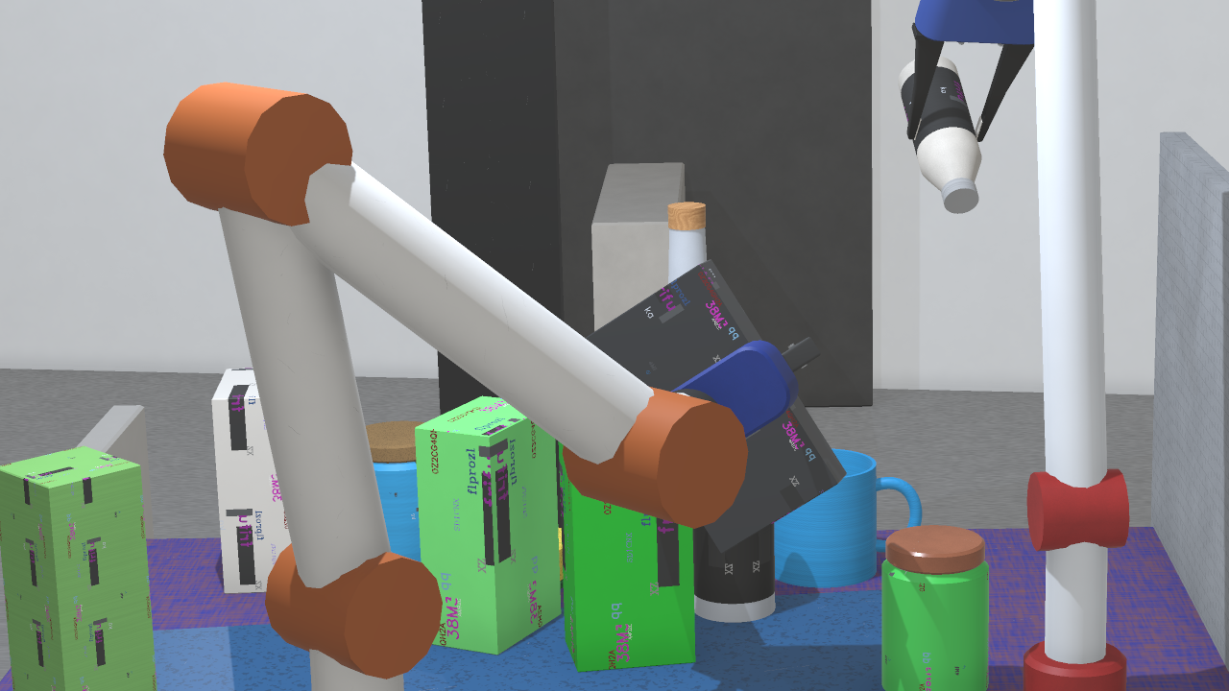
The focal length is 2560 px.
1. What's the z-distance of the box near (x=489, y=523) from the camera (m)? Number only.
1.89
2. Estimate how far the jar near (x=935, y=610) lies from the bottle near (x=945, y=136) in the physical scene. In m, please. Number only.
0.56
3. Please report the distance between the lens and the bottle near (x=945, y=136). In m, please. Number only.
2.18
